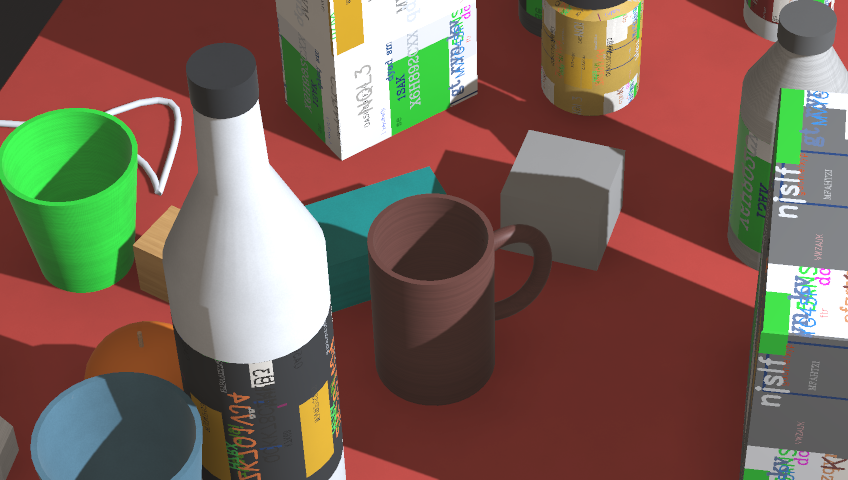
### At what distance from the camera does the bottle located at column 250, row 294 appear in feet? Just the number.
3.3

### Camera-to-cup located at column 74, row 171 range in feet? Just the number.
4.2

### How far away from the viewer does the block located at column 565, row 196 sit in feet? Just the number.
4.1

### Checking: how far is the mug located at column 446, row 316 from my camera right now in feet? Just the number.
3.8

### Of point column 34, row 231 and point column 781, row 208, which is a longer way from the camera?
point column 34, row 231

### Report the depth value at point column 761, row 217. Measure in feet. Just the number.
4.1

### Work out how far point column 58, row 141 is from the camera's viewpoint. Measure in feet. Just the number.
4.2

